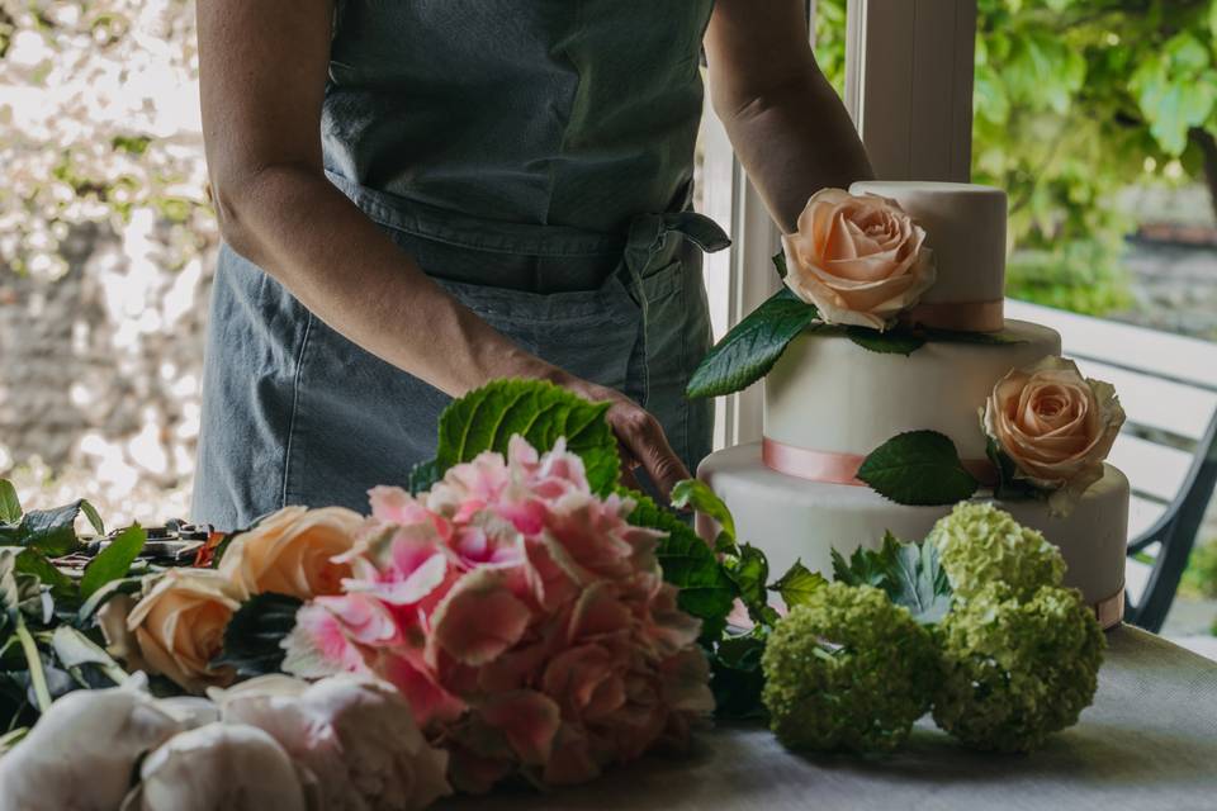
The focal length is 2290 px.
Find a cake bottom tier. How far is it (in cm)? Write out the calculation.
Position in the image: (872, 515)
Edges: (697, 473), (1123, 545)
Size in the image = sqrt((1123 - 697)^2 + (545 - 473)^2) = 432 px
Real size ≈ 25.8 cm
Distance from the camera = focal length * real size / size in the image = 2290 * 25.8 / 432 = 136.8 cm
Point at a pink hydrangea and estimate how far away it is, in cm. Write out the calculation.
Position in the image: (514, 622)
Edges: (350, 554), (711, 702)
Size in the image = sqrt((711 - 350)^2 + (702 - 554)^2) = 390 px
Real size ≈ 17.8 cm
Distance from the camera = focal length * real size / size in the image = 2290 * 17.8 / 390 = 104.5 cm
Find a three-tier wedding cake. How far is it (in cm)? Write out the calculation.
Position in the image: (923, 392)
Edges: (786, 240), (1117, 616)
Size in the image = sqrt((1117 - 786)^2 + (616 - 240)^2) = 501 px
Real size ≈ 30.0 cm
Distance from the camera = focal length * real size / size in the image = 2290 * 30.0 / 501 = 137.1 cm
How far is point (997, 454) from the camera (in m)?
1.35
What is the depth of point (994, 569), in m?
1.13
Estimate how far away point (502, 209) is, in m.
1.68
